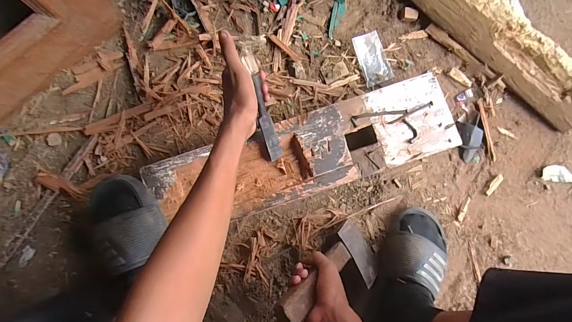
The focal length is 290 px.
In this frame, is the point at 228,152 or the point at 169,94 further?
the point at 169,94

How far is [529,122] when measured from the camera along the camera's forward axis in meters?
0.570

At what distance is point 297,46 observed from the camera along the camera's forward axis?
0.578m

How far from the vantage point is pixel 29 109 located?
536mm

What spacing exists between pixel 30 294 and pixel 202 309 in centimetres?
45.7

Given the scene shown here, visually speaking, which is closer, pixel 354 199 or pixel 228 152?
pixel 228 152

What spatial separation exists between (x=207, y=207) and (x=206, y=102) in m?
0.316

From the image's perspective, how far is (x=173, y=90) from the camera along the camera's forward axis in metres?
0.556

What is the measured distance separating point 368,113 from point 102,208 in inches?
17.95

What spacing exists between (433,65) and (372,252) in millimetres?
385

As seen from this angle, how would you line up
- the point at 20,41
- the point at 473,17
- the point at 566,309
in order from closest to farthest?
the point at 566,309 < the point at 20,41 < the point at 473,17

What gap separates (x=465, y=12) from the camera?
1.780 ft

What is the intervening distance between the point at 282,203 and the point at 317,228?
0.306 feet

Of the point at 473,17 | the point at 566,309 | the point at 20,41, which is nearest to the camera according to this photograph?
the point at 566,309

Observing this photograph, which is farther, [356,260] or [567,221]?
[567,221]

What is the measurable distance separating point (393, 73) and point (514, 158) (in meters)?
0.290

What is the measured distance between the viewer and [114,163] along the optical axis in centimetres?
54.2

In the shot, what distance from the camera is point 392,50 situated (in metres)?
0.584

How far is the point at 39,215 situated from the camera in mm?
529

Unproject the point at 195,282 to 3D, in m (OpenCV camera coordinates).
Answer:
(-0.082, 0.109, 0.261)

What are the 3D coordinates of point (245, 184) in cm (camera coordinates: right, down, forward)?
(-7.2, 4.2, 51.2)

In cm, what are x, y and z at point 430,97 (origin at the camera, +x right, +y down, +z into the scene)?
(25.3, -11.2, 51.1)

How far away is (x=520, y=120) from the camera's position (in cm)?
57.3
